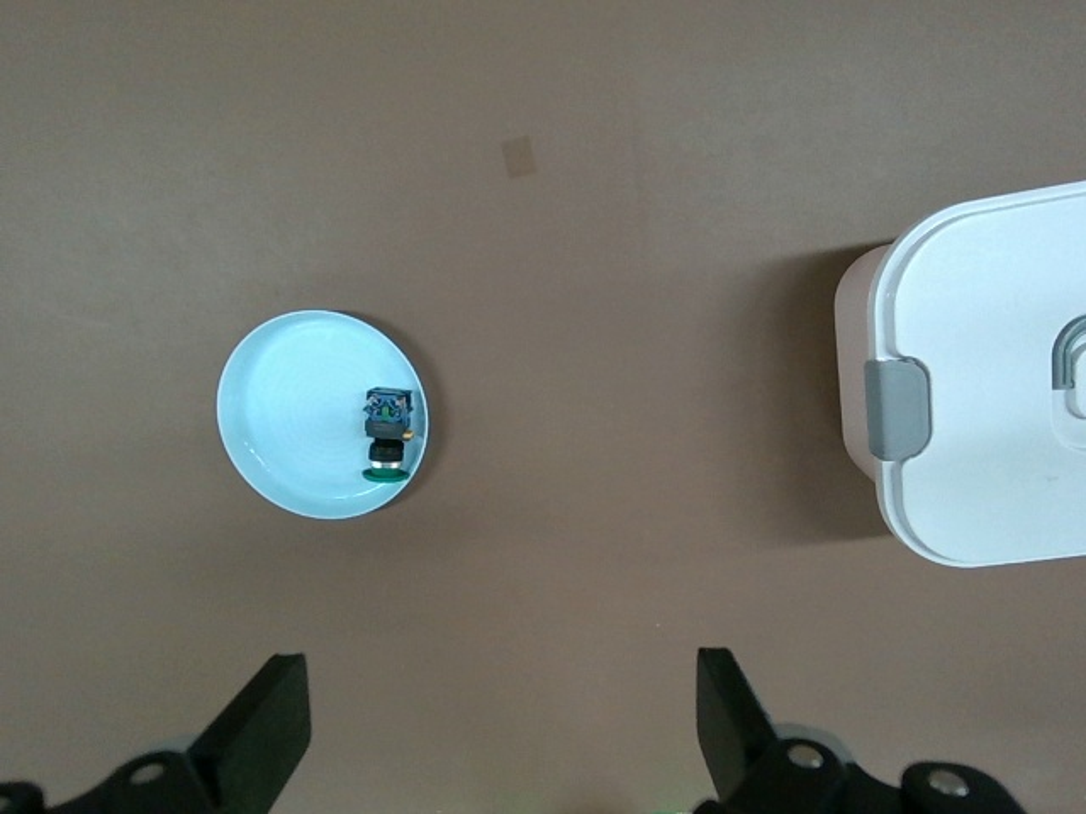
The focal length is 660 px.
Do you know how wide the plate at (296, 380) is in m?
=> 0.184 m
